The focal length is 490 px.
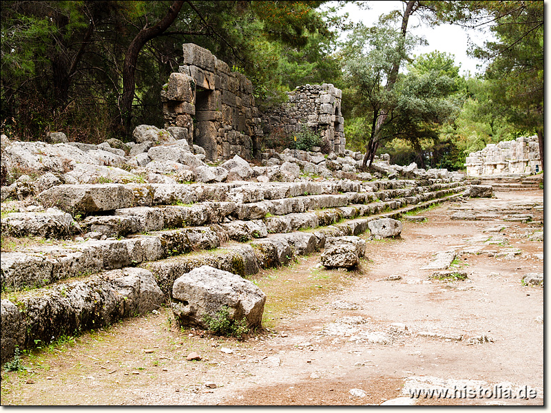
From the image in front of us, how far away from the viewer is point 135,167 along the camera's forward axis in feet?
29.1

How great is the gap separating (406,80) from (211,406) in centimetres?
1962

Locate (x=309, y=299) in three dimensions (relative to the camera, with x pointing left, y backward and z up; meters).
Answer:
(-0.42, -6.12, -1.16)

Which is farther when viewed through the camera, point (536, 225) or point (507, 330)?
point (536, 225)

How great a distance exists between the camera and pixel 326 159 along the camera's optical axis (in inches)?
835

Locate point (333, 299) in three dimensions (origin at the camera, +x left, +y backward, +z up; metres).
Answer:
(-0.74, -6.25, -1.17)

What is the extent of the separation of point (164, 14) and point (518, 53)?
12.5 meters

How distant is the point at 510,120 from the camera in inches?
922

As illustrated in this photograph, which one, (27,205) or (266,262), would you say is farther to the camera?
(266,262)

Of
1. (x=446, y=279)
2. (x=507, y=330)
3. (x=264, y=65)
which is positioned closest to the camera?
(x=507, y=330)

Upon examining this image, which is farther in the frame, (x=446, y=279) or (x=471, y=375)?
(x=446, y=279)

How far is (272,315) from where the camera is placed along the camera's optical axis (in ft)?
17.6

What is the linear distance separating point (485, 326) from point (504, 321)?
1.07 feet

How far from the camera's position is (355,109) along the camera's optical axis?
21.3 metres

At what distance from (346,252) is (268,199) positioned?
2.47 metres

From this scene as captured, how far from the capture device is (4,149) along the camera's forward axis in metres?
6.68

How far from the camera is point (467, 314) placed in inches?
212

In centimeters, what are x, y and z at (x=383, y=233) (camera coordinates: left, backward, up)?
(-253, -1158, -64)

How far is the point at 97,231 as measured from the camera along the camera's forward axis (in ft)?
17.9

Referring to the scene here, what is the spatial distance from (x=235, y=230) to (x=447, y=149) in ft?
163

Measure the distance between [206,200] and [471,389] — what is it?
5.43 metres

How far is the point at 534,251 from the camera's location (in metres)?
9.49

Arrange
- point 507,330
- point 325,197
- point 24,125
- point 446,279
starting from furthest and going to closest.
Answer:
point 325,197 > point 24,125 > point 446,279 > point 507,330
